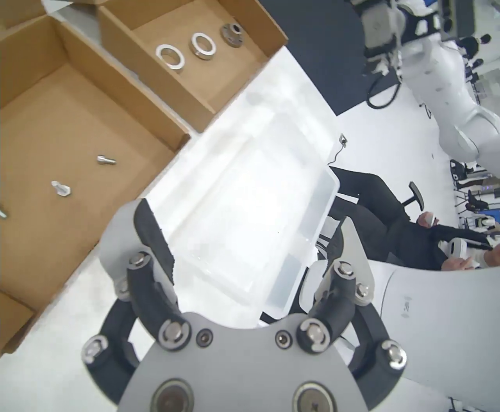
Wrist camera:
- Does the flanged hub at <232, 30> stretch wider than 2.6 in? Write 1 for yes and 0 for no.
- 0
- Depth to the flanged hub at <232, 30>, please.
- It's 387 mm away.
